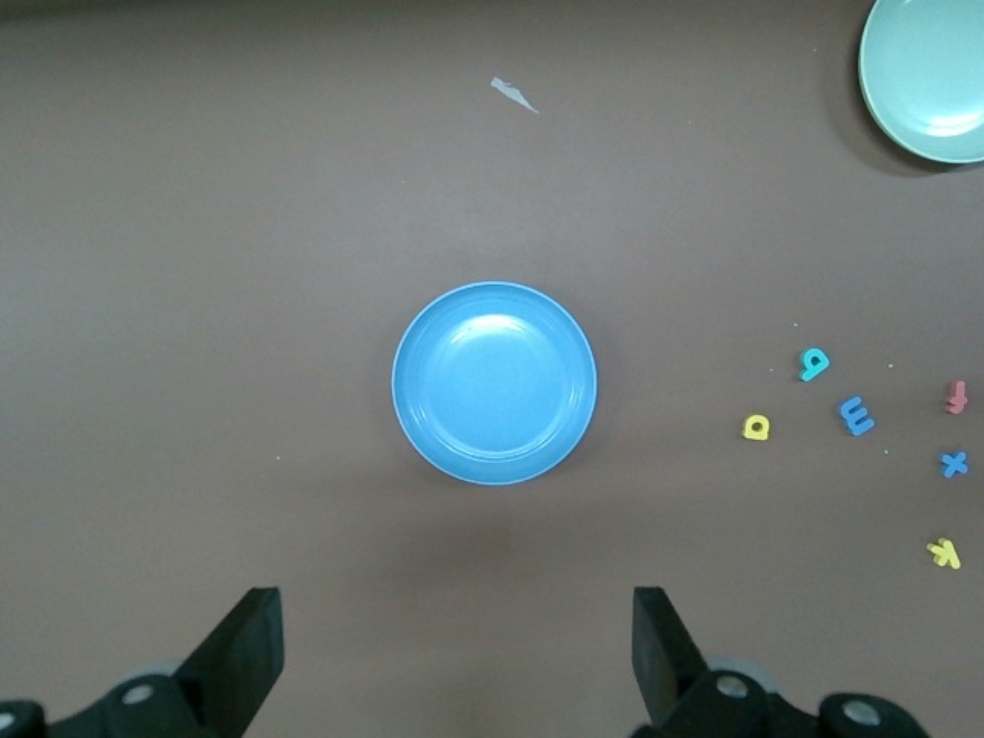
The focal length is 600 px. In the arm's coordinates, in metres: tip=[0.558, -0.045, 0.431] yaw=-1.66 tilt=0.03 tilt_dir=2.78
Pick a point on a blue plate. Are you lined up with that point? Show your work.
Blue plate: pixel (494, 368)
Where the gripper would land: (490, 388)
Error right in the picture ≈ 0.004 m
Error up in the picture ≈ 0.020 m
Picture right, in the arm's axes = (cos(yaw), sin(yaw)) = (cos(-1.66), sin(-1.66)) = (-0.089, -0.996)
Picture up, in the arm's axes = (-sin(yaw), cos(yaw)) = (0.996, -0.089)
Move = error right × picture right + error up × picture up = 0.004 × (-0.089, -0.996) + 0.020 × (0.996, -0.089) = (0.020, -0.006) m
New position = tip + move = (0.558, -0.045) + (0.020, -0.006) = (0.578, -0.051) m
Distance to move = √(0.020² + (-0.006)²) = 0.021 m
Lined up (within 0.02 m)? 0.021 ≥ 0.02, so no
